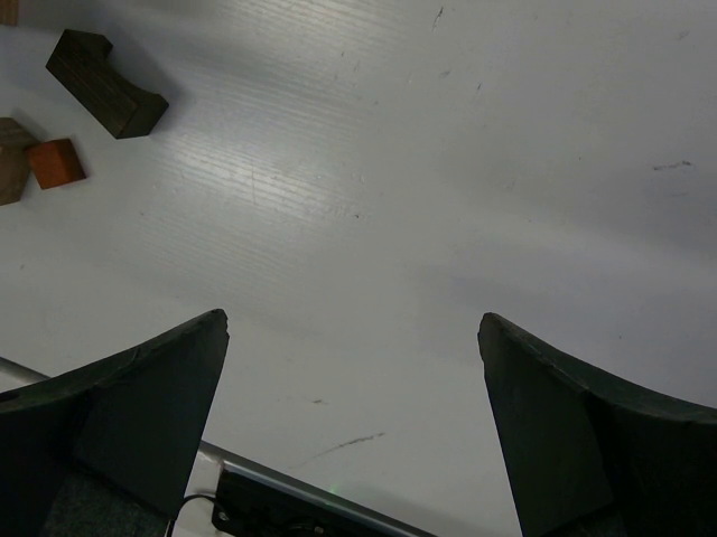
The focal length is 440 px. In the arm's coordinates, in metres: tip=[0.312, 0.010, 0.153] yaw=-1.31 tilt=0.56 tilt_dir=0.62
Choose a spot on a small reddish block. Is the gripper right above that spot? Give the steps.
Small reddish block: pixel (53, 159)
Going straight down, the gripper lands at: (409, 218)
Offset right in the picture ≈ -0.250 m
Offset up in the picture ≈ 0.034 m
Picture right, in the arm's axes = (cos(yaw), sin(yaw)) = (cos(-1.31), sin(-1.31)) = (0.258, -0.966)
Picture up, in the arm's axes = (-sin(yaw), cos(yaw)) = (0.966, 0.258)
Move = offset right × picture right + offset up × picture up = -0.250 × (0.258, -0.966) + 0.034 × (0.966, 0.258) = (-0.032, 0.250) m
Target = tip + move = (0.312, 0.010) + (-0.032, 0.250) = (0.280, 0.260) m
Distance to move = √((-0.032)² + 0.250²) = 0.252 m
Lined up (within 0.02 m)? 0.252 ≥ 0.02, so no
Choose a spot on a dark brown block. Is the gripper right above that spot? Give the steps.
Dark brown block: pixel (128, 111)
Going straight down, the gripper lands at: (409, 218)
Offset right in the picture ≈ -0.168 m
Offset up in the picture ≈ 0.065 m
Picture right, in the arm's axes = (cos(yaw), sin(yaw)) = (cos(-1.31), sin(-1.31)) = (0.258, -0.966)
Picture up, in the arm's axes = (-sin(yaw), cos(yaw)) = (0.966, 0.258)
Move = offset right × picture right + offset up × picture up = -0.168 × (0.258, -0.966) + 0.065 × (0.966, 0.258) = (0.019, 0.179) m
Target = tip + move = (0.312, 0.010) + (0.019, 0.179) = (0.331, 0.189) m
Distance to move = √(0.019² + 0.179²) = 0.180 m
Lined up (within 0.02 m)? 0.180 ≥ 0.02, so no
